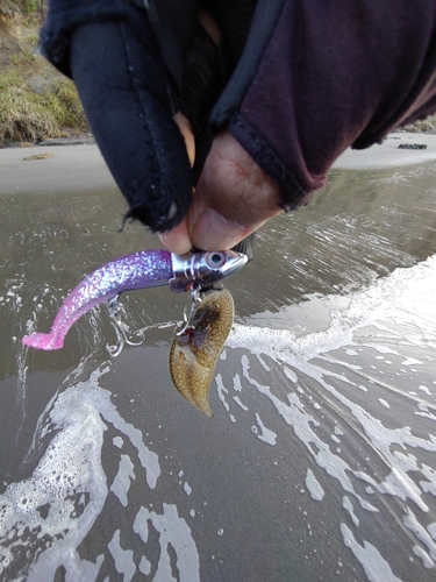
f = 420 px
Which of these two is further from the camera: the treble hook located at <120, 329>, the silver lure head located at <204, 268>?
The treble hook.
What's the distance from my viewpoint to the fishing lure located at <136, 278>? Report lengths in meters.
Roughly 0.181 meters.
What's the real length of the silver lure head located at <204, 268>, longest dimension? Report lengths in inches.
Roughly 1.3 inches.
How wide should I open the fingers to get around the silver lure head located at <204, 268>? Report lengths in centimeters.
Roughly 1.4 centimeters.
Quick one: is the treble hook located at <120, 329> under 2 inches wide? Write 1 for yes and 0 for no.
1
